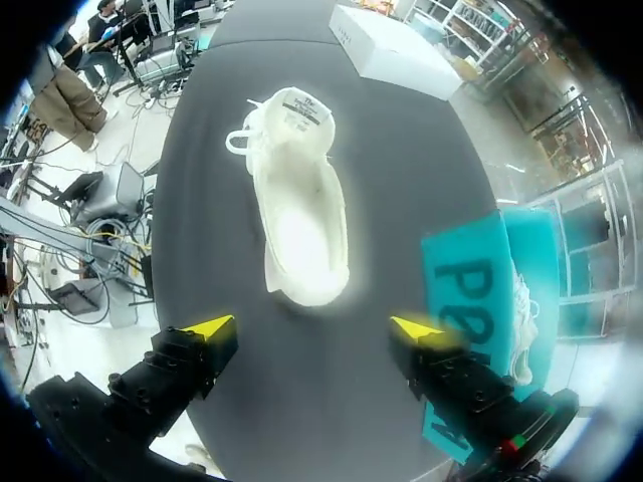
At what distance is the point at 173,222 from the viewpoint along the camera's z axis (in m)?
0.248

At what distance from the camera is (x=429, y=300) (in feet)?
0.937

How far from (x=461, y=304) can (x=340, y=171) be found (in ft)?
0.847

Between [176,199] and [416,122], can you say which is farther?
[416,122]

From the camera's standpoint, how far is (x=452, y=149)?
1.235 ft

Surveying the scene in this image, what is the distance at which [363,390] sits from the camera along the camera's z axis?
0.251 metres

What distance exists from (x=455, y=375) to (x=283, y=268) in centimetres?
15.1

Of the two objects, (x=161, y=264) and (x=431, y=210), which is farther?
(x=431, y=210)

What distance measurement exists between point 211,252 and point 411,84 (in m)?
0.582

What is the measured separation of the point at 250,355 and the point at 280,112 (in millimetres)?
273

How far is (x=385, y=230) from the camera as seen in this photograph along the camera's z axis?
301 millimetres

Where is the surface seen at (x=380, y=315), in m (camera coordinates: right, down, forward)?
(0.092, 0.102, 0.276)

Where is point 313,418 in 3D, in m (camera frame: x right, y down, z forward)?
(-0.001, 0.255, 0.232)

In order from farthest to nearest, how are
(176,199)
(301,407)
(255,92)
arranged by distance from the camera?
1. (255,92)
2. (176,199)
3. (301,407)

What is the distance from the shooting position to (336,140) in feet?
1.039

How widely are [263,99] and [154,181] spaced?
3.043 ft

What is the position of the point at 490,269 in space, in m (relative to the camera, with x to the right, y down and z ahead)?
(0.198, 0.029, 0.176)

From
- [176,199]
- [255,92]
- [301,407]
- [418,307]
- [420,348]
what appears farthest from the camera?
[255,92]

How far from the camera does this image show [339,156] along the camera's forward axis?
0.311m

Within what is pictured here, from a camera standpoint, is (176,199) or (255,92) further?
(255,92)

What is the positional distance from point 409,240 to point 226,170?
0.293 meters

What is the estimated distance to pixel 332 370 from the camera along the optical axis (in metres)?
0.251

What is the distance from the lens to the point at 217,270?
25.0 centimetres
